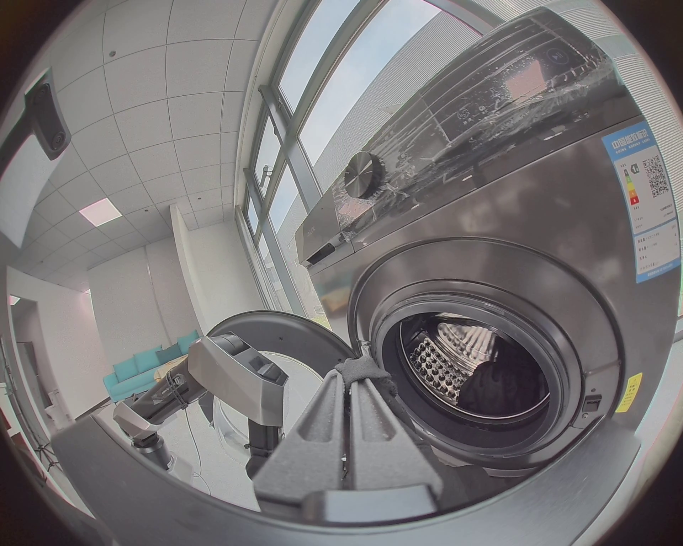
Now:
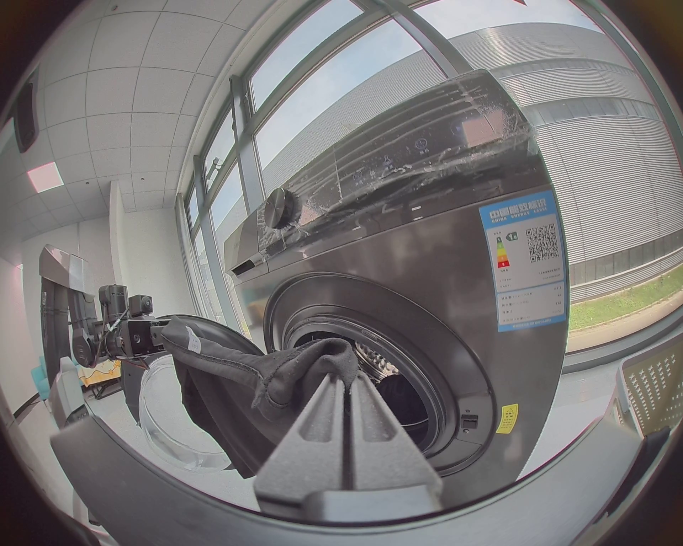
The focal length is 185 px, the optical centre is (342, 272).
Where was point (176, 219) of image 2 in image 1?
[238, 229]
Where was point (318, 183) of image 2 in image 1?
[411, 135]
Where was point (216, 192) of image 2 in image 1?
[272, 197]
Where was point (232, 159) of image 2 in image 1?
[282, 162]
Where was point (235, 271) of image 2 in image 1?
[311, 260]
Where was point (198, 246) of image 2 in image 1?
[262, 251]
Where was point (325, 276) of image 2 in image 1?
[433, 244]
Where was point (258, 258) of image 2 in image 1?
[339, 239]
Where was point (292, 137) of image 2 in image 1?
[337, 127]
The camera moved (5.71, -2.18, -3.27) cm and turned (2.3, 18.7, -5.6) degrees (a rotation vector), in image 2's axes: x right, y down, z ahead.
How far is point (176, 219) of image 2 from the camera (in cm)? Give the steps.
Same point in image 1: (238, 229)
Lens distortion: too large to triangulate
Depth by eye ≈ 292.8 cm
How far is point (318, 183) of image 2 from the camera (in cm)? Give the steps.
Same point in image 1: (411, 135)
Lens distortion: too large to triangulate
Depth by eye ≈ 21.0 cm
